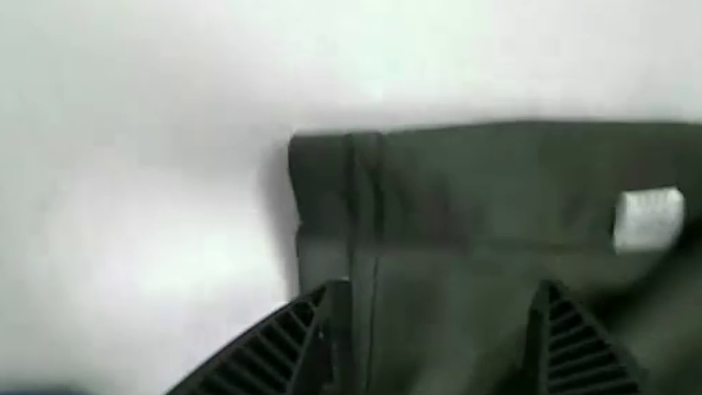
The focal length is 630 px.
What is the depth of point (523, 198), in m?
0.144
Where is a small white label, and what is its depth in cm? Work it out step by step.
Location: (649, 220)
Edge pixels: (616, 221), (683, 218)
Size in the image = sqrt((683 - 616)^2 + (221 - 218)^2) = 67 px
Real size: about 1.5 cm
Depth = focal length * real size / size in the image = 630 * 1.5 / 67 = 14.1 cm
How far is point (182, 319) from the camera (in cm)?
15.9
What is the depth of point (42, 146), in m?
0.141
